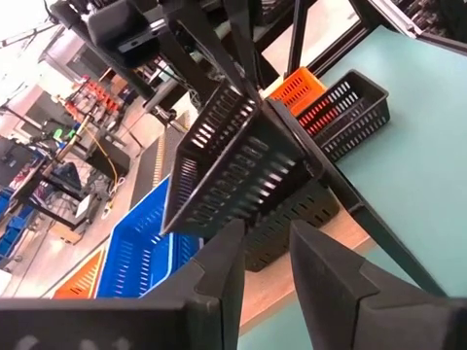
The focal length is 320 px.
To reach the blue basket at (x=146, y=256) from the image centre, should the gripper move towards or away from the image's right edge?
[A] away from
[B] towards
A
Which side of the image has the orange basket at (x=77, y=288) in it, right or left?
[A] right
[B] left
B
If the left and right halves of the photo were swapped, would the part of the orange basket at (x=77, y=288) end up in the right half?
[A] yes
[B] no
A
